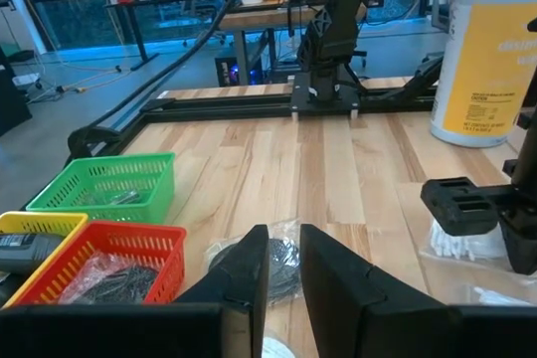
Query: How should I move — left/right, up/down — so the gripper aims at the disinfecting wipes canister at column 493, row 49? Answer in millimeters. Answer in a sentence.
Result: In the wrist camera view, aligning the jaws with the disinfecting wipes canister at column 493, row 49 takes a move of 271 millimetres right and 75 millimetres up.
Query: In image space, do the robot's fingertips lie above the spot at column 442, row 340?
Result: Yes.
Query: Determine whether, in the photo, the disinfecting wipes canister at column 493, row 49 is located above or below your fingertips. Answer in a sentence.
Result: The disinfecting wipes canister at column 493, row 49 appears above the fingertips in the photo.
